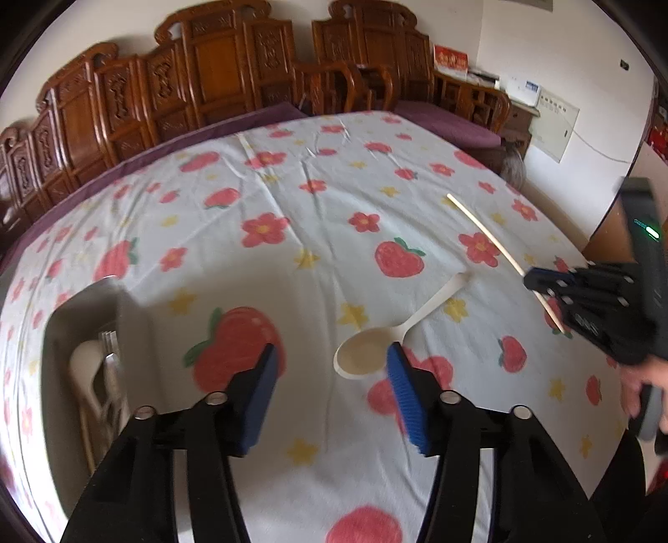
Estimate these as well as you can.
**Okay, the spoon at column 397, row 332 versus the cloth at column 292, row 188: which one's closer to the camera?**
the spoon

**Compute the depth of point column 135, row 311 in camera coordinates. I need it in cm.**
about 16.5 centimetres

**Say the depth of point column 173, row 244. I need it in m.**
about 0.251 metres

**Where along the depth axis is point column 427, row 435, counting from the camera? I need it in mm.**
about 65 millimetres

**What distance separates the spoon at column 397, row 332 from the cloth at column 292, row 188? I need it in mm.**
about 223 millimetres

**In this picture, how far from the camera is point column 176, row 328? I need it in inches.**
about 7.5 inches

